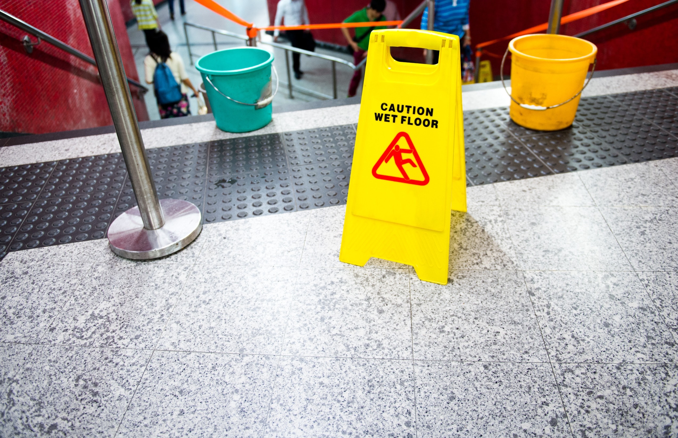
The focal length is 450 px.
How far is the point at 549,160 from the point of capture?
9.77 ft

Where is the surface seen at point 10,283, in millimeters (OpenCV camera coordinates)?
(-1598, 315, 2203)

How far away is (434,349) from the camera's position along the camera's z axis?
5.82 feet

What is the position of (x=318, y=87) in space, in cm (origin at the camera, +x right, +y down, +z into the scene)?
(-36, -227, 784)

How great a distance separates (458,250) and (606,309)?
683 mm

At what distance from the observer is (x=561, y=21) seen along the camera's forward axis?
464 cm

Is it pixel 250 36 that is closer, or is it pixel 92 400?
pixel 92 400

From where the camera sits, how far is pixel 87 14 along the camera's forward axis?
1.91 m

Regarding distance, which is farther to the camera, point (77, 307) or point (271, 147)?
point (271, 147)

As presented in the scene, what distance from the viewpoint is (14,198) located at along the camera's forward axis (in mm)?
2809

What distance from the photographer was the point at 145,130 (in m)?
3.63

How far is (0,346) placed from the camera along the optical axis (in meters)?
1.88

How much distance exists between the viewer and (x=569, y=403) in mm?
1572

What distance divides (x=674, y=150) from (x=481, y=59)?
5.46 metres

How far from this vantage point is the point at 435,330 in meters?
1.86

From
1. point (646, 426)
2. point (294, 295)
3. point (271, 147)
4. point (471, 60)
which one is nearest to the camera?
point (646, 426)

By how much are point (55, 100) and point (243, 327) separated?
12.9ft

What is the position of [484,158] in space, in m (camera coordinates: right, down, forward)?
(0.98, -0.40, 3.03)

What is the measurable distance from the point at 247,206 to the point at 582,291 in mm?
1806

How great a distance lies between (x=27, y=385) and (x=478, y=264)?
6.40ft

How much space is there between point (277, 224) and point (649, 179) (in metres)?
2.23

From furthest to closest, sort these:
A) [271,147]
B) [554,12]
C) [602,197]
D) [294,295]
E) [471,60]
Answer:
[471,60] → [554,12] → [271,147] → [602,197] → [294,295]

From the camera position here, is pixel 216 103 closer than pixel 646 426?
No
